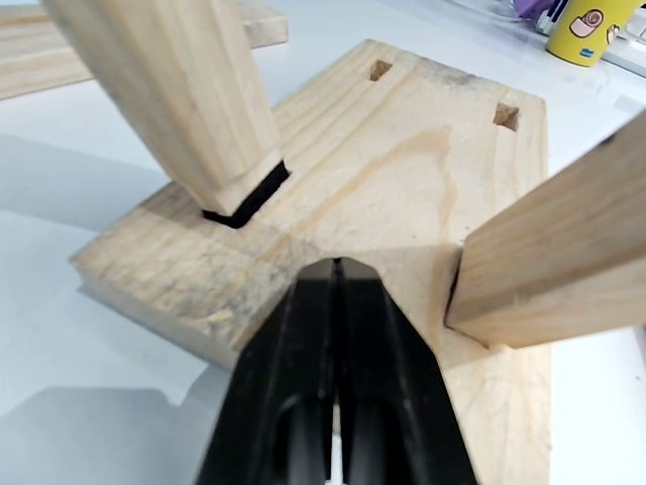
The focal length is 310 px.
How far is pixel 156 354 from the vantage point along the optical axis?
9.2cm

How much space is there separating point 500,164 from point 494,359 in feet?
0.322

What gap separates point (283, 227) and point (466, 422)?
0.266ft

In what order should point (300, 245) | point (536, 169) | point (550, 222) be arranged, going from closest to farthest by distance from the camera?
point (550, 222)
point (300, 245)
point (536, 169)

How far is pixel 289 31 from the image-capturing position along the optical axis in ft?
0.832

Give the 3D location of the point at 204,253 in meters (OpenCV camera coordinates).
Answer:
(-0.039, -0.002, 0.098)

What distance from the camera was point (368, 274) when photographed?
8.2cm

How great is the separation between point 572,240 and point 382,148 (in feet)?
0.315

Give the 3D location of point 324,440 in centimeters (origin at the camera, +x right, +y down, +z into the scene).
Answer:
(0.0, 3.6, 6.1)

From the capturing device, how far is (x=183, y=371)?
91 millimetres

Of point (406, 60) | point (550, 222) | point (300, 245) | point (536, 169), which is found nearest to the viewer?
point (550, 222)

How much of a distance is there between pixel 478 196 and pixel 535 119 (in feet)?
0.289

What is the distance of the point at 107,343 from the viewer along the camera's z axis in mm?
92

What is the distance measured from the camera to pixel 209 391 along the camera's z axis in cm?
8.9

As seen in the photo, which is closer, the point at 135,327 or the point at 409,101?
the point at 135,327

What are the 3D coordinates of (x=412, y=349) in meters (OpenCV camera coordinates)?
(0.018, 0.019, 0.064)

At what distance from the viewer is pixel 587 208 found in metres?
0.067

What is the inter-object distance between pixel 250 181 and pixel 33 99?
0.509 feet

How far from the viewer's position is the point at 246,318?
86 millimetres

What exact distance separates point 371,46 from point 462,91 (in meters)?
0.071

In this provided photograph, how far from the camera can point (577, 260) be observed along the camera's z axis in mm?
63

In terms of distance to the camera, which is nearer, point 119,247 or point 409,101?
point 119,247

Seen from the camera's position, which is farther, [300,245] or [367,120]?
[367,120]
